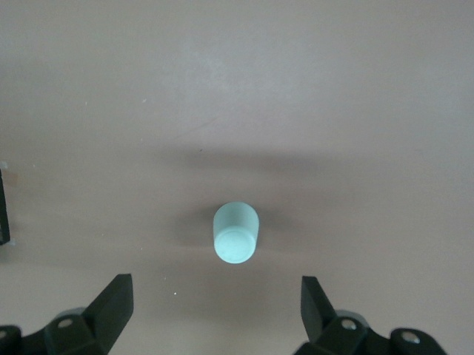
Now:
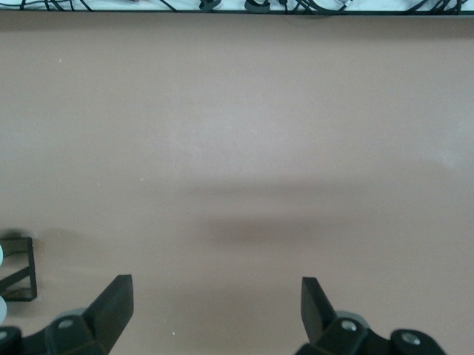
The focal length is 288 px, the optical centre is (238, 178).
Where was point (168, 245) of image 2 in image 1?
[174, 191]
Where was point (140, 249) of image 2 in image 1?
[138, 193]
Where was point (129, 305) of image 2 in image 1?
on the gripper
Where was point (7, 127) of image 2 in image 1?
out of view
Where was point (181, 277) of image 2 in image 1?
[187, 230]
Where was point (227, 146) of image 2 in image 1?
[259, 65]
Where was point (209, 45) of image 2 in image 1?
out of view
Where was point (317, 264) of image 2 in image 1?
[355, 227]
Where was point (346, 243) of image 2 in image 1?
[395, 205]
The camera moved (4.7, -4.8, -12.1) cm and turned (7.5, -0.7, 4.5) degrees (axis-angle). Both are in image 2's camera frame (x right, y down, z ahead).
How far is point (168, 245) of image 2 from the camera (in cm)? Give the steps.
In image 1: (174, 191)
Lens distortion: small
Without the rotation = (174, 191) rotated by (-7.5, 0.7, -4.5) degrees = (179, 234)
Shift in x = 179 - 168 = 11 px
Pixels from centre = 179 - 238 = -59 px
Depth = (focal length * move right - pixels from centre * move ahead) / shift = (288 * 4.7 - (-59) * (-12.1)) / 11 = (1353.6 - 713.9) / 11 = 639.7 / 11 = 58.2 cm
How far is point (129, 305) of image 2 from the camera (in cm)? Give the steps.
In image 1: it moves with the camera, so can't triangulate
Depth ~ 14.8 cm
